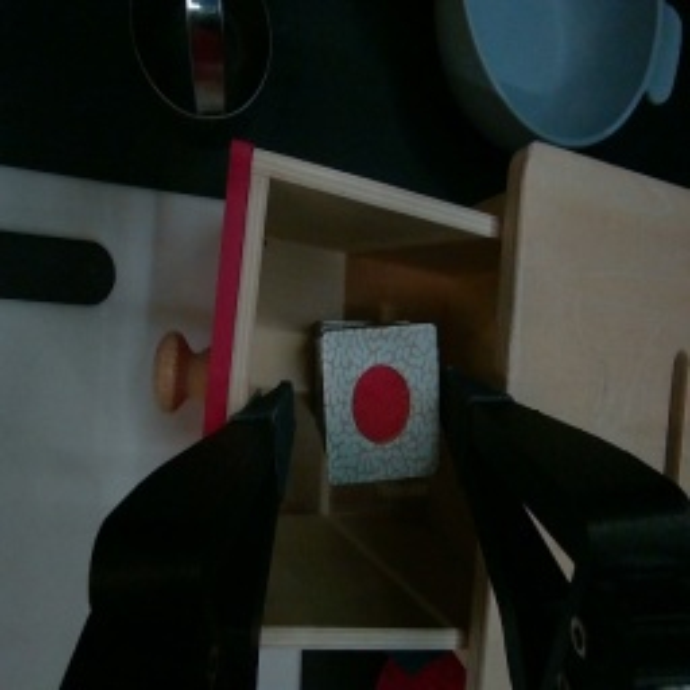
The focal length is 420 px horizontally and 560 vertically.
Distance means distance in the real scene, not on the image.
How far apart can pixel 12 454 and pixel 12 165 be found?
4.01 inches

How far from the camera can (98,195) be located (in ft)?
0.675

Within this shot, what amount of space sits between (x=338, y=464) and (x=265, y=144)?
0.144 meters

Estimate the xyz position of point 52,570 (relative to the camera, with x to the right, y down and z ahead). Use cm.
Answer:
(-14.6, 8.3, 20.6)

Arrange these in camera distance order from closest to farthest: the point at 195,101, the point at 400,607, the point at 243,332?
1. the point at 243,332
2. the point at 400,607
3. the point at 195,101

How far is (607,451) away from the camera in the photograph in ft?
0.284

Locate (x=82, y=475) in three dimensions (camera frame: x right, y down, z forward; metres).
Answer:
(-0.132, 0.049, 0.208)

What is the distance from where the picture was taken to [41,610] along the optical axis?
20.5 cm

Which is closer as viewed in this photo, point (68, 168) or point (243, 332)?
point (243, 332)

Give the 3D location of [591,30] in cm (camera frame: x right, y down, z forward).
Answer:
(14.3, -13.8, 24.5)

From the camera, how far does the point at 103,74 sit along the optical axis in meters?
0.204

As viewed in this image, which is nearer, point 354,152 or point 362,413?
point 362,413

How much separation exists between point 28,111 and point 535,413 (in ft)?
0.778

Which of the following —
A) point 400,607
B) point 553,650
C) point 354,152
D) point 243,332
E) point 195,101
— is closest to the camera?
point 553,650

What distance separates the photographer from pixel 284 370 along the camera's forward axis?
0.230 m

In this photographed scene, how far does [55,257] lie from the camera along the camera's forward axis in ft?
0.657

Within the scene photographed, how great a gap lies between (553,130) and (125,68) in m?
0.225

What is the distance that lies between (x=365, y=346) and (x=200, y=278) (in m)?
0.118

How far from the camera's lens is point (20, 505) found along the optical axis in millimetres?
201

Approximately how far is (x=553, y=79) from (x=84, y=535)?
12.71 inches

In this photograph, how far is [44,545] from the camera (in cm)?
20.5

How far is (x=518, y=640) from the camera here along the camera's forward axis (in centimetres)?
9.9

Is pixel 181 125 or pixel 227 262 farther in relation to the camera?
pixel 181 125
